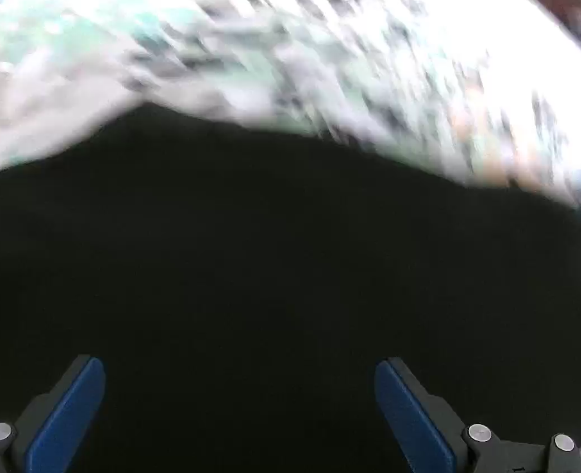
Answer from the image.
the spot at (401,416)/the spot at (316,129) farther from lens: the spot at (316,129)
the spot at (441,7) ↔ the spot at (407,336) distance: 51.3cm
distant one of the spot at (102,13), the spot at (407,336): the spot at (102,13)
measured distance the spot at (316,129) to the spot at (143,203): 12.7cm
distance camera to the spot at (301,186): 18.4cm
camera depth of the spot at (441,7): 41.2cm
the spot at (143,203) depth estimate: 16.5cm
